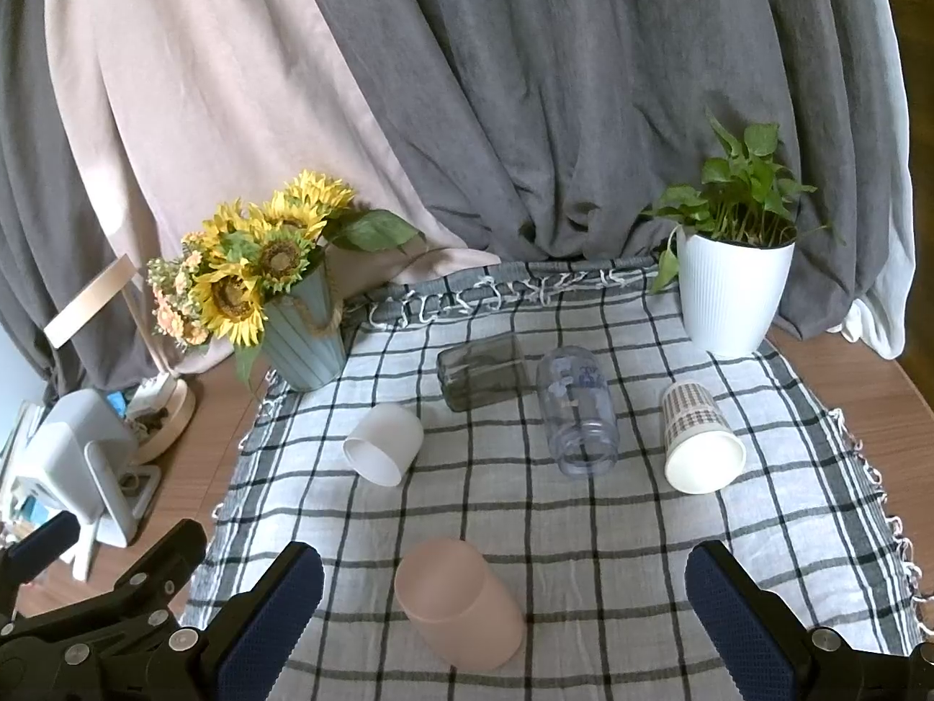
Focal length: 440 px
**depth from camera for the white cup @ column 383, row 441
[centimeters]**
About 40.5 centimeters

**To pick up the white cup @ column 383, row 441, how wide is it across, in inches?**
About 2.6 inches

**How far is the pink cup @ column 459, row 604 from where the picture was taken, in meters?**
About 0.238 meters

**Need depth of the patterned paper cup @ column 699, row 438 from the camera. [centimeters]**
About 33.8 centimeters

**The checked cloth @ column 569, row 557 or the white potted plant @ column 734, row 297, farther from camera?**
The white potted plant

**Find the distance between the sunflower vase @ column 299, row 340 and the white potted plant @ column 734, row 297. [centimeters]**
About 51.6 centimeters

